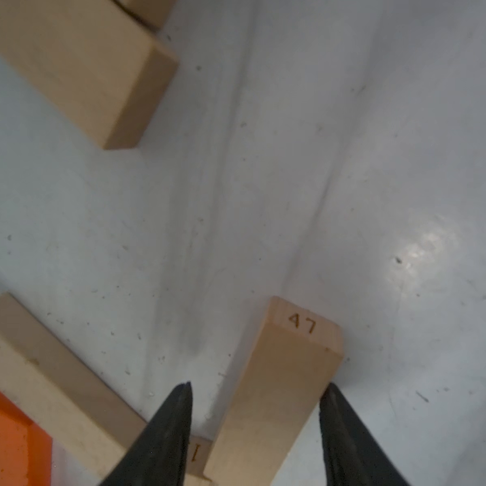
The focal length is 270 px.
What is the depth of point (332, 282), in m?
0.087
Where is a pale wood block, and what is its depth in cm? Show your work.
Location: (297, 353)
Opposite edges: (237, 386), (309, 415)
Apparent size = √((309 - 237)² + (415 - 386)²) = 78 px
Real size ≈ 2.5 cm
Depth = focal length · real size / apparent size = 270 · 2.5 / 78 = 8.7 cm
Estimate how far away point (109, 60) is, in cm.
6.7
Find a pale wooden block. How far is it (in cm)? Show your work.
Location: (5, 343)
Opposite edges: (22, 410), (74, 354)
Apparent size = √((74 - 22)² + (410 - 354)²) = 76 px
Real size ≈ 3.4 cm
Depth = focal length · real size / apparent size = 270 · 3.4 / 76 = 12.1 cm
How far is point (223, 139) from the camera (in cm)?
8.1
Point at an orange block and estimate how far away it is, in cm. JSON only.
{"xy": [16, 444], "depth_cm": 13.3}
